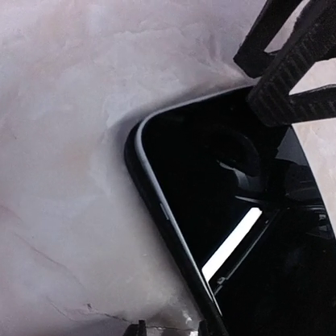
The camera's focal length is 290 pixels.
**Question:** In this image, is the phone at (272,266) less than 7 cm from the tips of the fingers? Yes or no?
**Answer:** Yes.

